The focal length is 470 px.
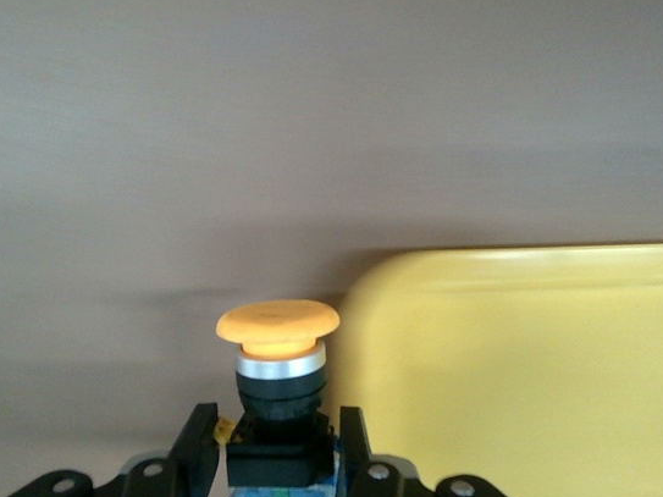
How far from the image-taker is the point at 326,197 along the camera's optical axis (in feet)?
0.685

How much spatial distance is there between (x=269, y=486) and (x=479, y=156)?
160mm

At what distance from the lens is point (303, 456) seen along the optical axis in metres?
0.139

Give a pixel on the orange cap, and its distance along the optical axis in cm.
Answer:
[278,322], 14.3 cm

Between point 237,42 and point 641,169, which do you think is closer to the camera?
point 237,42

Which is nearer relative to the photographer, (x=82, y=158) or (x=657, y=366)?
(x=82, y=158)

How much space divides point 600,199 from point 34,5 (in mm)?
259

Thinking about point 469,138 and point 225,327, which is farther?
point 469,138

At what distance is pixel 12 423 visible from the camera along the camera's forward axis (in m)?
0.204

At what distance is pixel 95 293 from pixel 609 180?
0.785 ft

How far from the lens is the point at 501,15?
0.210 meters

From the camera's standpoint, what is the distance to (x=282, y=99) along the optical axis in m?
0.202

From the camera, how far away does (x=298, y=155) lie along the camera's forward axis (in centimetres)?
20.6

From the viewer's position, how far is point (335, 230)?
0.691ft

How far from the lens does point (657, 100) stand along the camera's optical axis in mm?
223

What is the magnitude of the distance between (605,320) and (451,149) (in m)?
0.114

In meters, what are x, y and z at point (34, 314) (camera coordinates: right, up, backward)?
(-0.130, -0.029, -0.200)

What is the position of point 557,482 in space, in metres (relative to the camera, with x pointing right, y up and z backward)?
(0.115, -0.119, -0.240)
